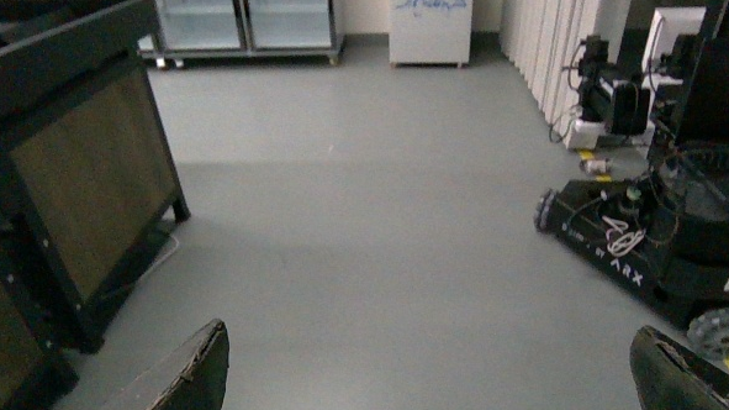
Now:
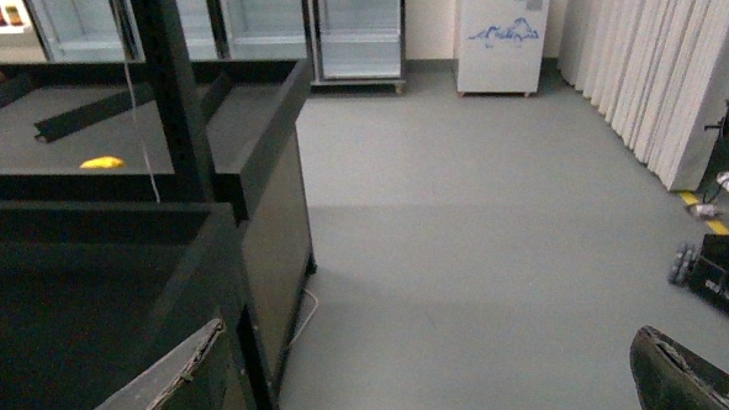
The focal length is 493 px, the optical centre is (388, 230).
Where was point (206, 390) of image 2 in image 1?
on the gripper
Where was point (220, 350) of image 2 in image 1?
on the gripper
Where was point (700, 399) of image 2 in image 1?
on the gripper
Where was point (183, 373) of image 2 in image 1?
on the gripper
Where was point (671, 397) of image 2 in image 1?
on the gripper
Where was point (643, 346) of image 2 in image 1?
on the gripper
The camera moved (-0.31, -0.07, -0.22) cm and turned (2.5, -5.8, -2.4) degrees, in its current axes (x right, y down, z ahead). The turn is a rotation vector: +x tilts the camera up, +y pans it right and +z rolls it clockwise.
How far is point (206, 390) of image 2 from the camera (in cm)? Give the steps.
Match in image 1: it moves with the camera, so can't triangulate
Estimated depth ≈ 8.8 cm
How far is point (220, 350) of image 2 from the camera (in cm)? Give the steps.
Match in image 1: it moves with the camera, so can't triangulate
Estimated depth ≈ 9.4 cm
